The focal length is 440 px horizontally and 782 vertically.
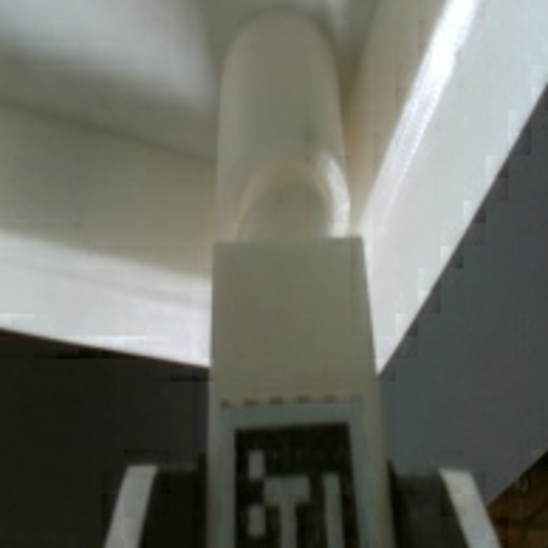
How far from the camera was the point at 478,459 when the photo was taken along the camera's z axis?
25.6 centimetres

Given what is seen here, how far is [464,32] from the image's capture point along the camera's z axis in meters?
0.088

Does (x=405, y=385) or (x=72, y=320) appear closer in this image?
(x=72, y=320)

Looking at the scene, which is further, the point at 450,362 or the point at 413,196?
the point at 450,362

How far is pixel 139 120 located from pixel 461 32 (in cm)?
8.5

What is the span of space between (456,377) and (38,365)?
18.9 centimetres

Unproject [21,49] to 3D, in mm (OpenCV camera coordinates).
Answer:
(-66, -33, 116)

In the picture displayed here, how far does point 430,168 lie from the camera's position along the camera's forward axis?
0.344ft

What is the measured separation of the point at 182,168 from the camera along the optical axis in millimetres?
133

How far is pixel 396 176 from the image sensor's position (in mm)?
106

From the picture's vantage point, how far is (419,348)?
0.197 m

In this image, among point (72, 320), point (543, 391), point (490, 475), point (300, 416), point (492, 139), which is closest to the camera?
point (300, 416)

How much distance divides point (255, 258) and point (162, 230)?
5.0 centimetres

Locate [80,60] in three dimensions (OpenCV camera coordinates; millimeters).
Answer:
(-52, -32, 118)

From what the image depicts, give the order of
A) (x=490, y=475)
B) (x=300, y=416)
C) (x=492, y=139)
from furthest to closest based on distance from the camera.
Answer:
(x=490, y=475)
(x=492, y=139)
(x=300, y=416)

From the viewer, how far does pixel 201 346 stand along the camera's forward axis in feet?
0.450

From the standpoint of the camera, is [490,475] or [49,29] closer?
[49,29]

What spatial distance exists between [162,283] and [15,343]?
3.98 inches

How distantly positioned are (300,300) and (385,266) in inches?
1.98

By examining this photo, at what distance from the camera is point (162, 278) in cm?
12.1

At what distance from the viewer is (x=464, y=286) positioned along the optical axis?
176mm

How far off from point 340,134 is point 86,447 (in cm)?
18.4

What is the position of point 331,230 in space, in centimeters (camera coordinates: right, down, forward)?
(1.4, -0.6, 10.4)
